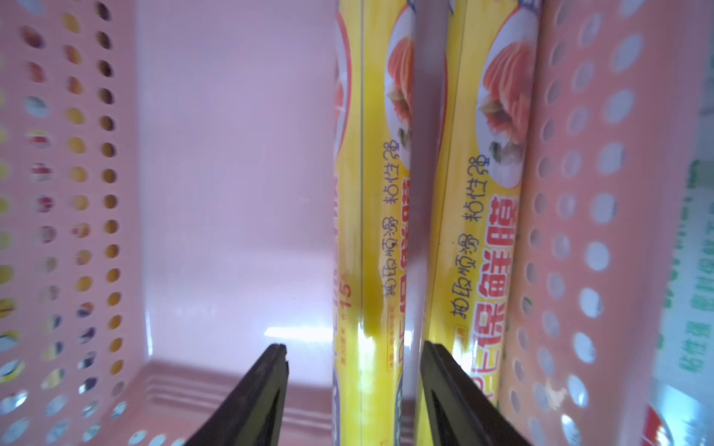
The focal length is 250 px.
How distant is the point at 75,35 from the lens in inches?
5.34

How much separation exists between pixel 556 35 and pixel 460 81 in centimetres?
4.0

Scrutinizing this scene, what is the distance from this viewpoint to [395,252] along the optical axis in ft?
0.381

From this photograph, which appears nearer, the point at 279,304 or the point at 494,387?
the point at 494,387

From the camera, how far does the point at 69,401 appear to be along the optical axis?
14.5cm

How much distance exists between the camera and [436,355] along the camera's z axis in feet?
0.275

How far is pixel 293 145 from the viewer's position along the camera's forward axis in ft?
0.524

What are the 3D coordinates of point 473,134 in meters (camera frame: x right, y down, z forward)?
(0.053, -0.035, 0.110)

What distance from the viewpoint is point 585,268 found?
0.087 meters

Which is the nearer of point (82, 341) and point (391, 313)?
point (391, 313)

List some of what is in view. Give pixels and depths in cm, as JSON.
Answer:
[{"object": "inner roll", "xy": [371, 193], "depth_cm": 11.2}, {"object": "pink basket", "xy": [69, 193], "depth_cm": 13.8}]

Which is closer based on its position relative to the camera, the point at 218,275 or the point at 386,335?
the point at 386,335

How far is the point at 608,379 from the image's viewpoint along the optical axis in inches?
3.07

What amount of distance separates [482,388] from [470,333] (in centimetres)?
2.7

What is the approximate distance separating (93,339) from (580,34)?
0.285 m

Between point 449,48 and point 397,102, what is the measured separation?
36mm

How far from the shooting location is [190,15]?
0.525ft

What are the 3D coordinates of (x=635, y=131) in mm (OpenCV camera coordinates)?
(83, -24, 73)
